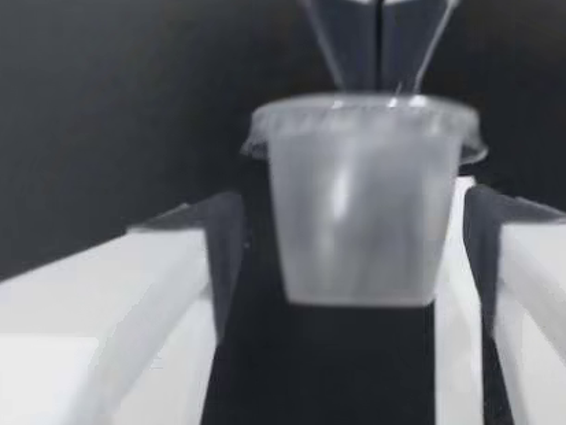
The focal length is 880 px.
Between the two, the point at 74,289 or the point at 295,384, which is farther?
the point at 295,384

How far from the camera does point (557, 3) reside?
0.183 meters

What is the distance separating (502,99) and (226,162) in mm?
58

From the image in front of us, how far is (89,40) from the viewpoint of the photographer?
0.631 ft

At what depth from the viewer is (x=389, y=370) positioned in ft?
0.520

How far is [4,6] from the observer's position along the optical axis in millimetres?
199

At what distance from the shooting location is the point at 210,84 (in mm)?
185

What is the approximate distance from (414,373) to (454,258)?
0.023m

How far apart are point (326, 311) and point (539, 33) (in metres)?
0.075

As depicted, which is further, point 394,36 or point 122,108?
point 122,108

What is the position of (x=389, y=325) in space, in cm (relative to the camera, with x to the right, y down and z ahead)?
(2.0, 2.1, 16.2)

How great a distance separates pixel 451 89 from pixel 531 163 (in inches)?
0.89

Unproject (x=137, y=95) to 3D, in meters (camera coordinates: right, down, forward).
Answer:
(-0.030, -0.025, 0.186)

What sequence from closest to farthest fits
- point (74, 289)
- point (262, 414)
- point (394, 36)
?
point (74, 289)
point (394, 36)
point (262, 414)

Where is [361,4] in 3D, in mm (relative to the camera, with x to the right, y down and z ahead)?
(11, -28, 118)

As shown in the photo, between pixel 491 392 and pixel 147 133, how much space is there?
0.085 m

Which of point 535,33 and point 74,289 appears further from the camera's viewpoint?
point 535,33

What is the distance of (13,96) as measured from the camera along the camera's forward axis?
0.622ft

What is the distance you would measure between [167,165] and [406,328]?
58 millimetres

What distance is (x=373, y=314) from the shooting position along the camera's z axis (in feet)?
0.533

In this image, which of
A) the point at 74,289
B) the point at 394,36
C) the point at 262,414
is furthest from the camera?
the point at 262,414

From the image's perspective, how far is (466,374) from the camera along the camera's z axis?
6.16 inches

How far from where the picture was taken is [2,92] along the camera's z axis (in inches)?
7.48
